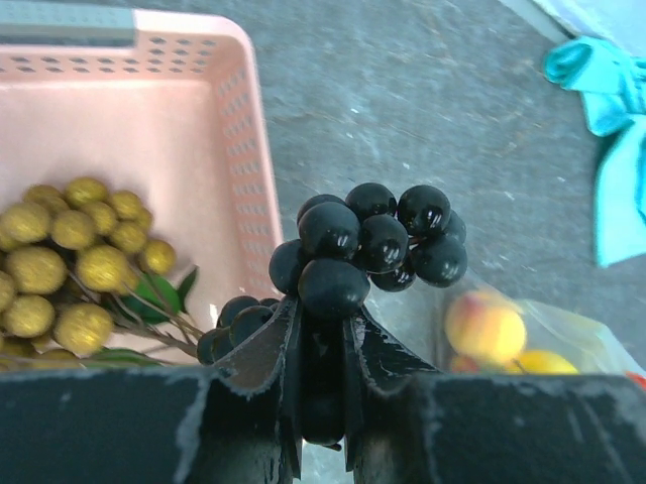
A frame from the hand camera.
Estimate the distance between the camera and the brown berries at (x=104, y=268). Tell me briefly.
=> Close to 233 mm.
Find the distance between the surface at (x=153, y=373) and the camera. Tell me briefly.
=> The camera is 34 mm from the surface at (x=153, y=373).
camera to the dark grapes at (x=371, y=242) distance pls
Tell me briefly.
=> 119 mm, roughly.
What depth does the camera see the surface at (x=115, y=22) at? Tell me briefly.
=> Maybe 209 mm.
